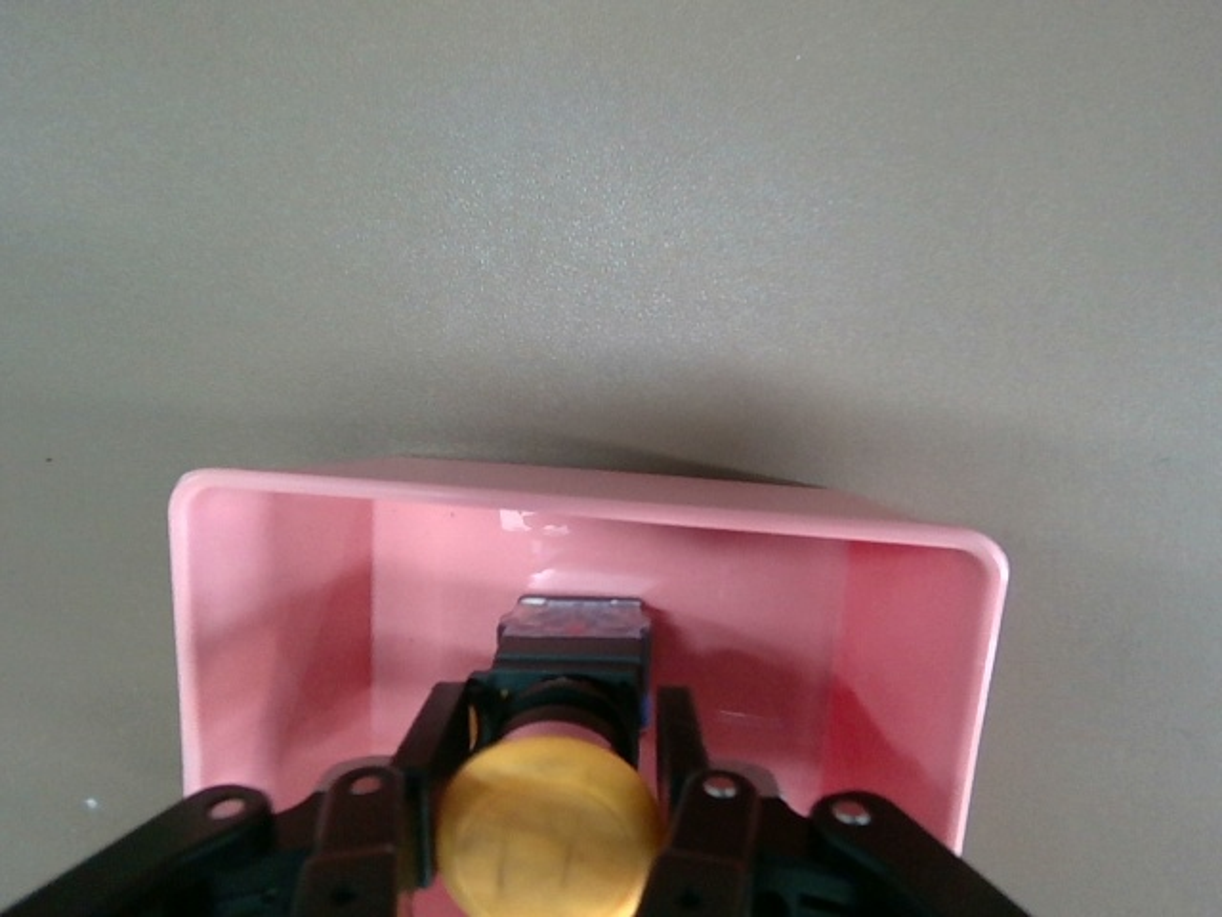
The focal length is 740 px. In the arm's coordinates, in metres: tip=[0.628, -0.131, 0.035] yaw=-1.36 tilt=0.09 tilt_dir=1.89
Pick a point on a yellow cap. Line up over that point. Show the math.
Yellow cap: at (548, 826)
Spot straight below the gripper: (567, 730)
Error right in the picture ≈ 0.002 m
Error up in the picture ≈ 0.003 m
Picture right, in the arm's axes = (cos(yaw), sin(yaw)) = (cos(-1.36), sin(-1.36)) = (0.209, -0.978)
Picture up, in the arm's axes = (-sin(yaw), cos(yaw)) = (0.978, 0.209)
Move = error right · picture right + error up · picture up = 0.002 · (0.209, -0.978) + 0.003 · (0.978, 0.209) = (0.003, -0.001) m
New position = tip + move = (0.628, -0.131) + (0.003, -0.001) = (0.631, -0.132) m
Length of the move = √(0.003² + (-0.001)²) = 0.003 m
Lined up before the move (within 0.02 m)? 0.003 < 0.02, so yes
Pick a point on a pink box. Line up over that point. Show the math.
Pink box: at (825, 621)
Spot straight below the gripper: (567, 730)
Error right in the picture ≈ 0.064 m
Error up in the picture ≈ 0.012 m
Picture right, in the arm's axes = (cos(yaw), sin(yaw)) = (cos(-1.36), sin(-1.36)) = (0.209, -0.978)
Picture up, in the arm's axes = (-sin(yaw), cos(yaw)) = (0.978, 0.209)
Move = error right · picture right + error up · picture up = 0.064 · (0.209, -0.978) + 0.012 · (0.978, 0.209) = (0.025, -0.060) m
New position = tip + move = (0.628, -0.131) + (0.025, -0.060) = (0.653, -0.191) m
Length of the move = √(0.025² + (-0.060)²) = 0.065 m
Lined up before the move (within 0.02 m)? 0.065 ≥ 0.02, so no
